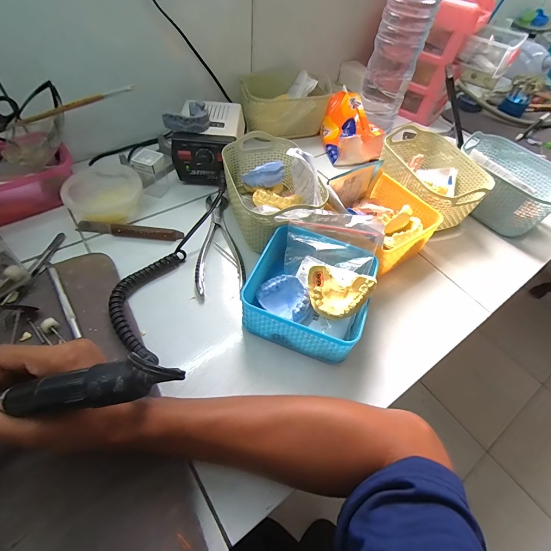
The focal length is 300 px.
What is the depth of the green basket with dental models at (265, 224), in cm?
44.3
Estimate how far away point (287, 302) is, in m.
0.35
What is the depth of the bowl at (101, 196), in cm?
46.9
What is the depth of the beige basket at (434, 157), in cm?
50.3
